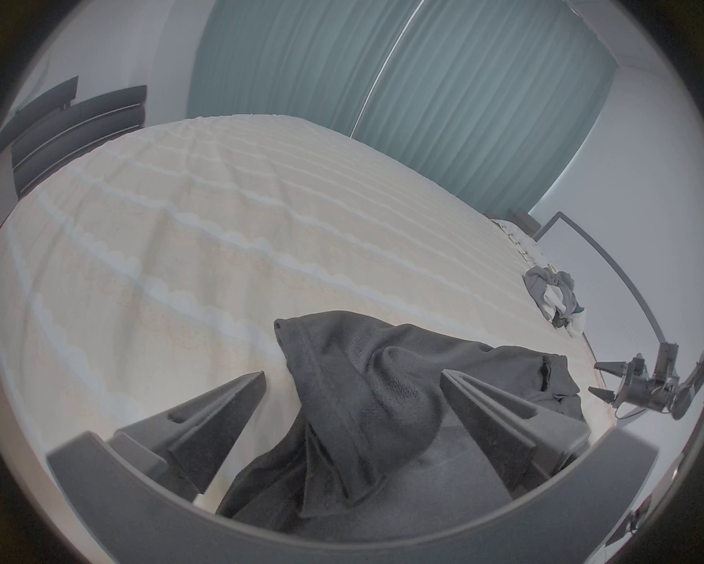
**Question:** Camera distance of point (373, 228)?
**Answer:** It's about 26.8 cm away.

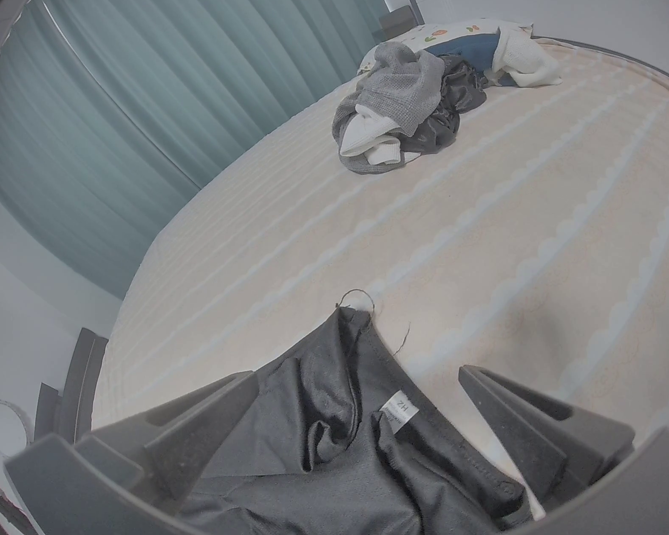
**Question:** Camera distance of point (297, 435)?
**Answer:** It's about 13.8 cm away.

